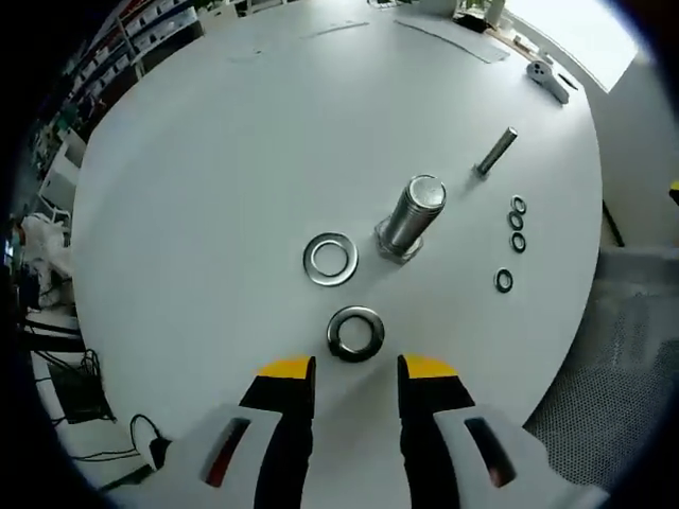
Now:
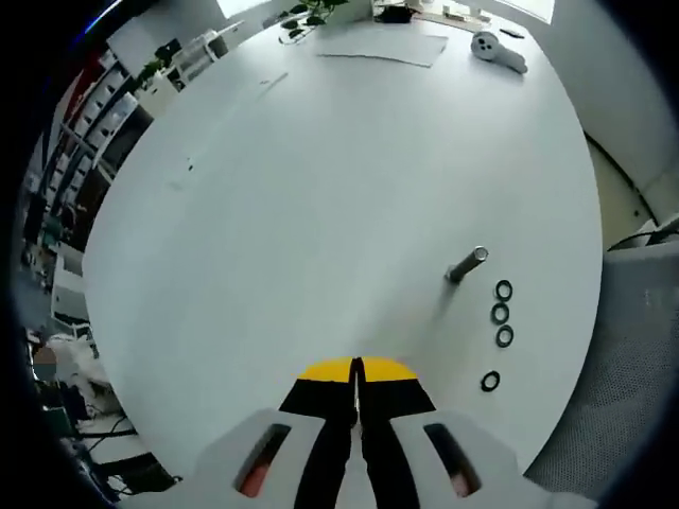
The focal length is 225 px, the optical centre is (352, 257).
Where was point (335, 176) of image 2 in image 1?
[397, 83]
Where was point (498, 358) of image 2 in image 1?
[511, 261]
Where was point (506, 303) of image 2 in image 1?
[521, 216]
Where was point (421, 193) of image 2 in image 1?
[463, 117]
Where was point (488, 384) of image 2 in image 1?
[501, 283]
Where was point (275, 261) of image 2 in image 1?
[326, 111]
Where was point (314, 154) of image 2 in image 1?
[383, 68]
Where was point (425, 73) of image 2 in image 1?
[483, 67]
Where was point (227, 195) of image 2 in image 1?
[294, 70]
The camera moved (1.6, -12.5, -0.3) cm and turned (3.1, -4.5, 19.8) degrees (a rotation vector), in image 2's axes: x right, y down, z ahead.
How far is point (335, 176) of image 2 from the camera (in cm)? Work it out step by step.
Same point in image 1: (397, 83)
Lens distortion: too large to triangulate
Depth ≈ 22.1 cm
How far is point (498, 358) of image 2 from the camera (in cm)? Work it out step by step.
Same point in image 1: (511, 261)
Lens distortion: too large to triangulate
Depth ≈ 15.0 cm
